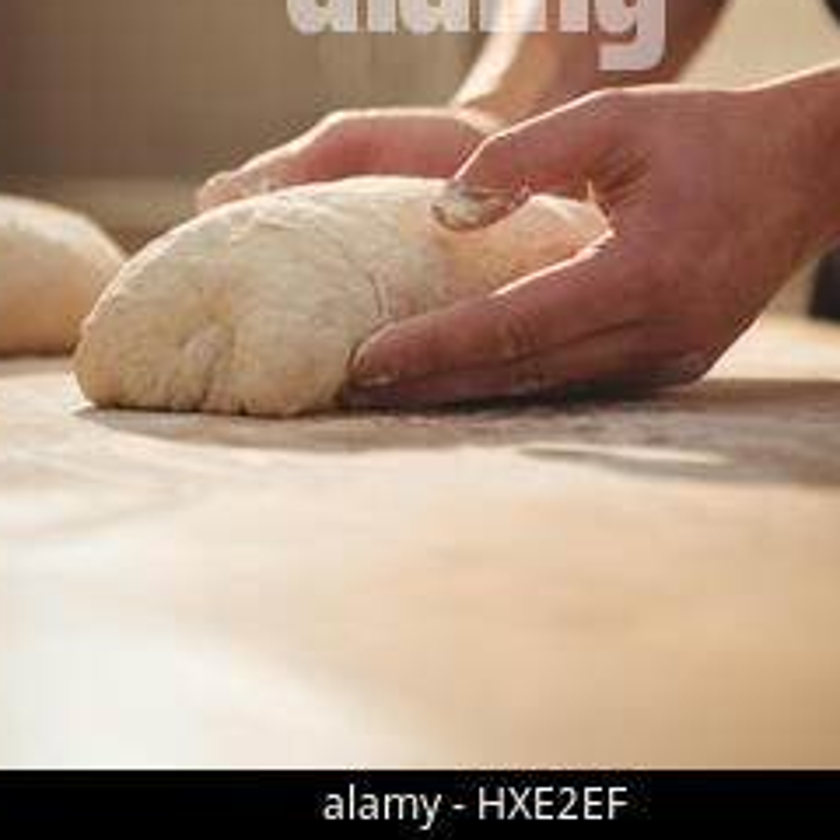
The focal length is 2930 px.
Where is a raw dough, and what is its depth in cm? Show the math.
Location: (299, 292)
Endpoints: (75, 362), (593, 208)
Apparent size = sqrt((593 - 75)^2 + (362 - 208)^2) = 540 px
Actual size: about 22.6 cm
Depth = focal length * actual size / apparent size = 2930 * 22.6 / 540 = 122.6 cm
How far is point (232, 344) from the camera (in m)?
1.210
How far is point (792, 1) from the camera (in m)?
2.135
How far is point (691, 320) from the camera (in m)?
1.188
